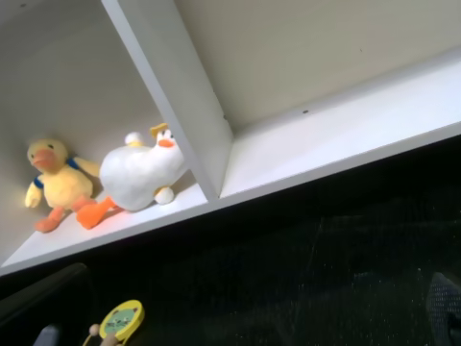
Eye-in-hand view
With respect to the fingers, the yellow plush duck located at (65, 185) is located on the left.
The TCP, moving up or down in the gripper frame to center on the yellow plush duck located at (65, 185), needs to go 15.0 cm down.
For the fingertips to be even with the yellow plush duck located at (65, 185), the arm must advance 30.8 cm.
